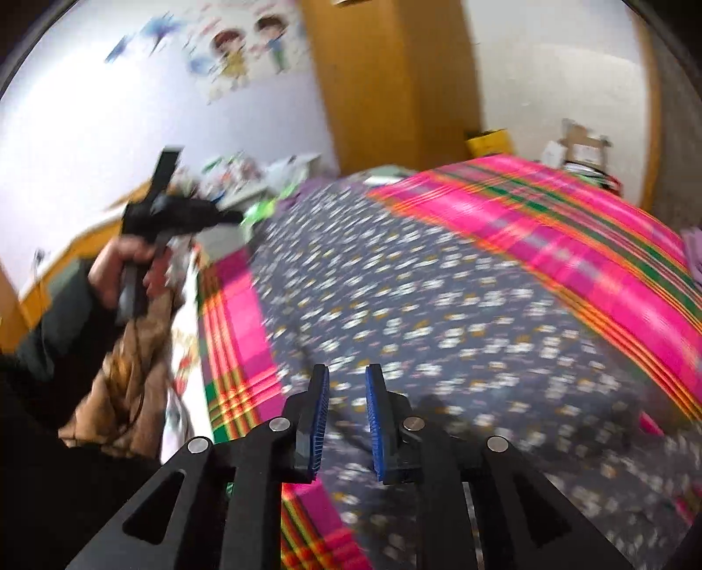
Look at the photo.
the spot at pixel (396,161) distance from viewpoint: 1.19 m.
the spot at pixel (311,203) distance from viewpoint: 0.40 m.
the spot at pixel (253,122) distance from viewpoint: 1.30 m.
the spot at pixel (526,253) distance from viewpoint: 0.25 m.
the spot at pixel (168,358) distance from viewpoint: 0.66 m.
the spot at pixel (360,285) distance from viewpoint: 0.25 m.
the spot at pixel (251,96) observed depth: 1.19 m.
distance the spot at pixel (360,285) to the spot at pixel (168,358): 0.71 m.
